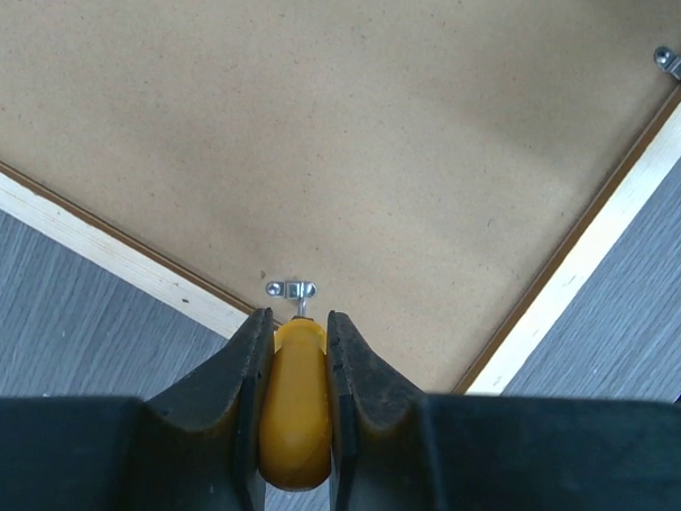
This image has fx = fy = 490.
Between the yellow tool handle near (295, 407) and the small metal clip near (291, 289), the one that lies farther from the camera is the small metal clip.
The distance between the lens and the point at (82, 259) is 22.1 cm.
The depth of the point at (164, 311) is 23.0 cm.
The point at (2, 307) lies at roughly 22.3 cm from the camera.
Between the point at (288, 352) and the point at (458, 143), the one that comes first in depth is the point at (288, 352).
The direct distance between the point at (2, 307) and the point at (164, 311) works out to 8.0 cm.
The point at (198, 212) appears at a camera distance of 21.5 cm.
